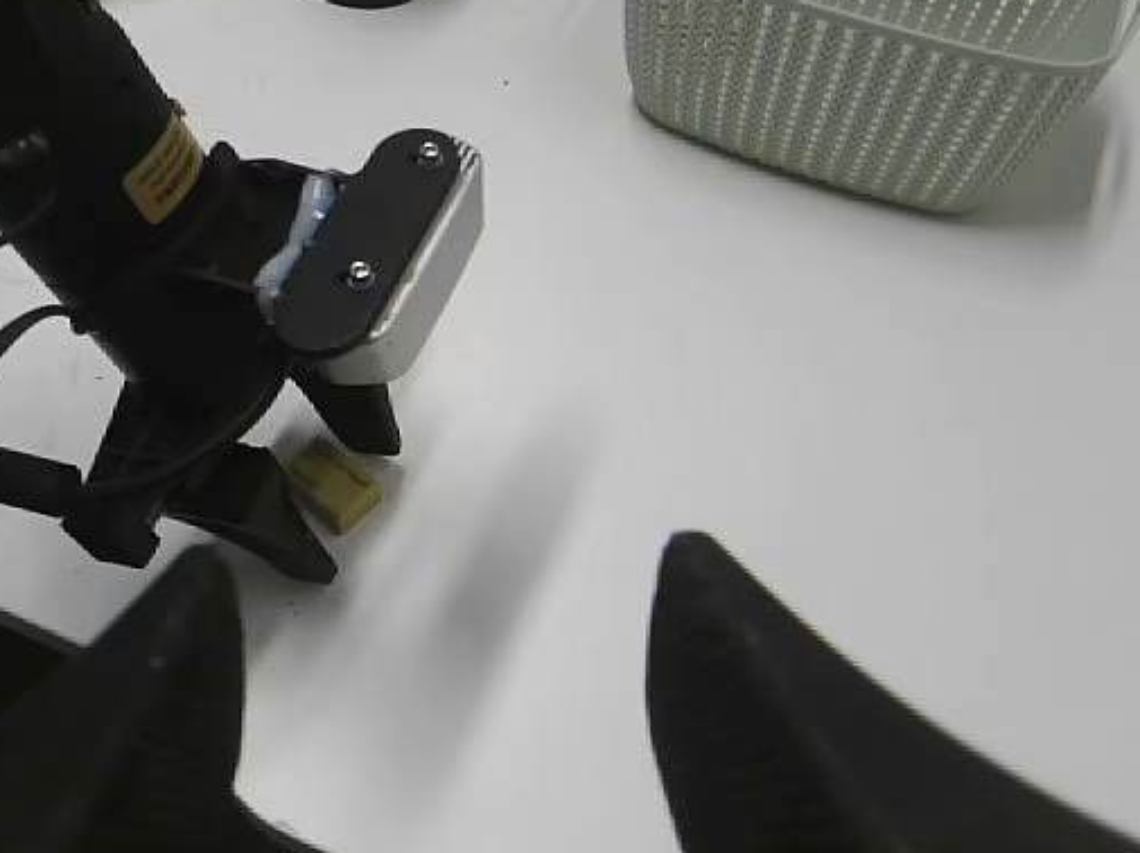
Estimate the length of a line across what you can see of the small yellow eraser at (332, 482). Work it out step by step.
Actual size ≈ 3.3 cm
Opposite edges: (301, 451), (365, 515)
Size in pixels = √((365 - 301)² + (515 - 451)²) = 91 px
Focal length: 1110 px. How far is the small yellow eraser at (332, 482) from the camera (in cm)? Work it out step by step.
Depth = focal length × actual size / size in pixels = 1110 × 3.3 / 91 = 40.3 cm
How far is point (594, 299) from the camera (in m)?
0.452
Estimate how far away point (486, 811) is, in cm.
32.5
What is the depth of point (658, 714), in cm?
11.8
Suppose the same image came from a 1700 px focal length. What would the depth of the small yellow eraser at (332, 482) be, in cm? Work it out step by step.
Depth = focal length × actual size / size in pixels = 1700 × 3.3 / 91 = 61.6 cm
